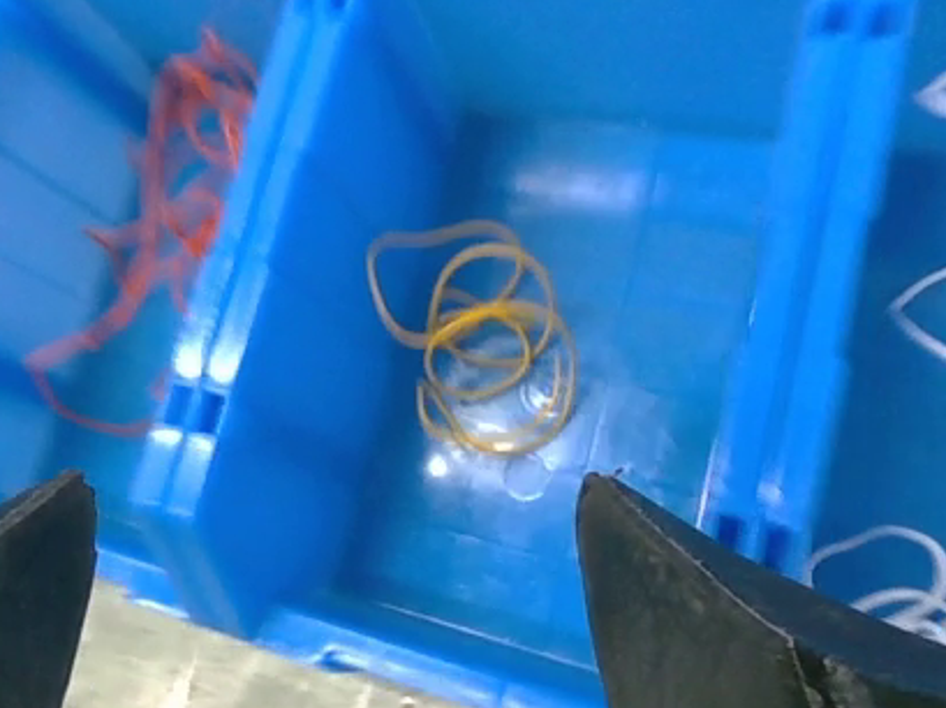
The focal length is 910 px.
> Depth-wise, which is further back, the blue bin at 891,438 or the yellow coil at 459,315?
The yellow coil is more distant.
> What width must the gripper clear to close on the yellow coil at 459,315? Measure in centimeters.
Just about 5.3 centimeters.
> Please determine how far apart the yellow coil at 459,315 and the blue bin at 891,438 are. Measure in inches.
Somewhere around 6.1 inches.
